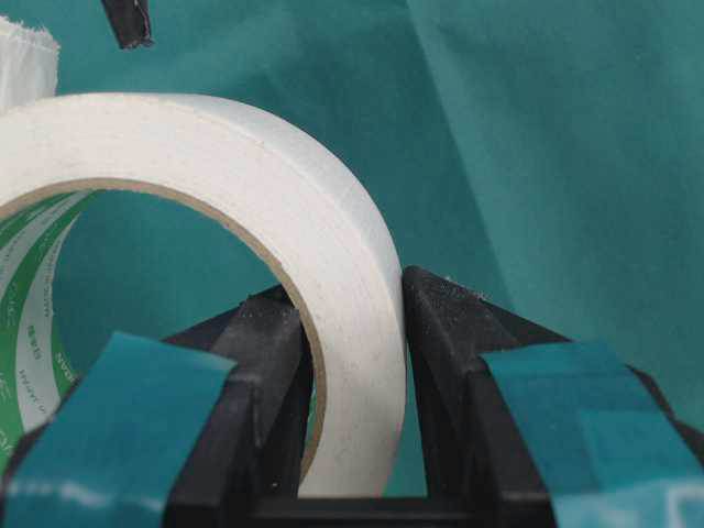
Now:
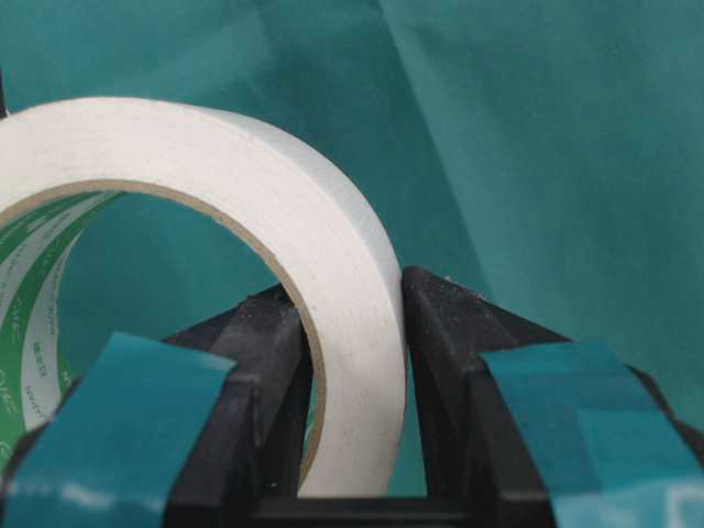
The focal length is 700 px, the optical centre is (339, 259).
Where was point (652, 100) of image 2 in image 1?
[673, 106]
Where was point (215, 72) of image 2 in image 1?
[236, 64]
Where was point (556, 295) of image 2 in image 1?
[571, 296]
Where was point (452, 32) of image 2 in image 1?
[476, 32]
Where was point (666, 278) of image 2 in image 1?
[680, 282]
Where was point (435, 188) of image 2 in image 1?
[454, 187]
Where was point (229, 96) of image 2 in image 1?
[250, 89]
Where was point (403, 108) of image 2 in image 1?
[424, 106]
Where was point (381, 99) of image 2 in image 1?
[403, 97]
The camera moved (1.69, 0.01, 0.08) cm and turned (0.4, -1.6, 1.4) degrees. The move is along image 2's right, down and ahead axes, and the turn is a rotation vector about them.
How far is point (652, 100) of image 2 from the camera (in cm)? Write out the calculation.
Match in image 1: (673, 106)
Lens distortion: small
With the camera's turn undone = (673, 106) rotated by (-0.4, 1.6, -1.4) degrees = (693, 101)
Shift in x = 693 - 652 = 41 px
Pixels from centre = 693 - 339 = 354 px
Depth = (focal length * move right - pixels from centre * move ahead) / shift = (700 * 1.69 - 354 * 0.08) / 41 = (1183 - 28.32) / 41 = 1154.68 / 41 = 28.2 cm
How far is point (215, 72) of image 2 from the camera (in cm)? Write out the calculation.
Match in image 1: (236, 64)
Lens distortion: small
With the camera's turn undone = (236, 64) rotated by (-0.4, 1.6, -1.4) degrees = (251, 72)
Shift in x = 251 - 215 = 36 px
Pixels from centre = 251 - 339 = -88 px
Depth = (focal length * move right - pixels from centre * move ahead) / shift = (700 * 1.69 - (-88) * 0.08) / 36 = (1183 - (-7.04)) / 36 = 1190.04 / 36 = 33.1 cm
